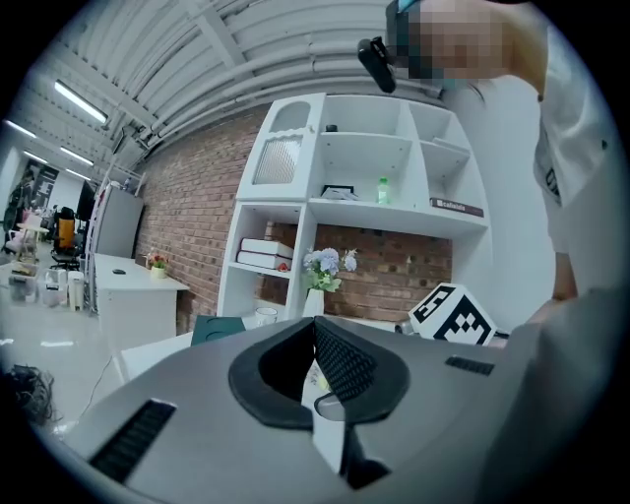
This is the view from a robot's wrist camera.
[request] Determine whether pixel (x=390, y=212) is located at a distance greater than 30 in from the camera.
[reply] Nope.
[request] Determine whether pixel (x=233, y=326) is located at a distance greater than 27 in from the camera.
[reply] Nope.
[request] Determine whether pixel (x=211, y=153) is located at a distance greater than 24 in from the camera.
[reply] Yep.
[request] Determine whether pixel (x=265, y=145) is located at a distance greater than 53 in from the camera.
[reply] Nope.
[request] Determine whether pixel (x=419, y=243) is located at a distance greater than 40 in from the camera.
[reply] Nope.
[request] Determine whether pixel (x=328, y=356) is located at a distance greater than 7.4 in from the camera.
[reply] Nope.
